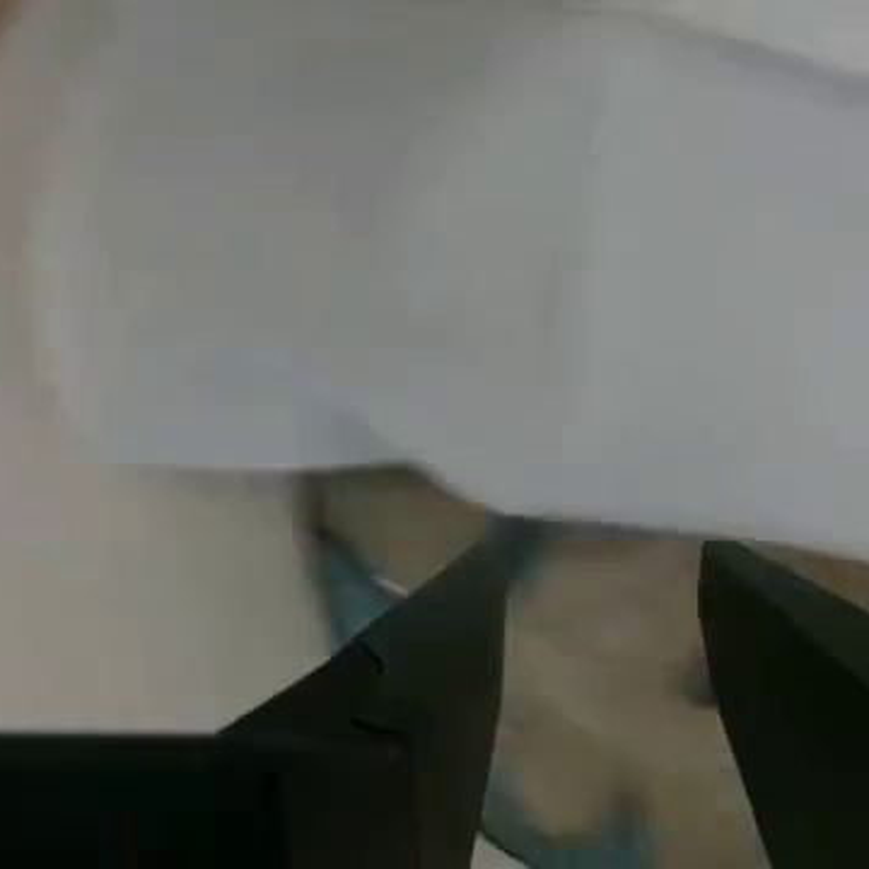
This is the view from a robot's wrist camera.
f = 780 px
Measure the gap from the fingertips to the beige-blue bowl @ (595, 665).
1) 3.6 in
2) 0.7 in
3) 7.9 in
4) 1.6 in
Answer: 1)
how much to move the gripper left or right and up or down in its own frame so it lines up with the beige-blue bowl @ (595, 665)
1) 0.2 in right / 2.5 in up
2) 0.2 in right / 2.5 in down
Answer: 2)
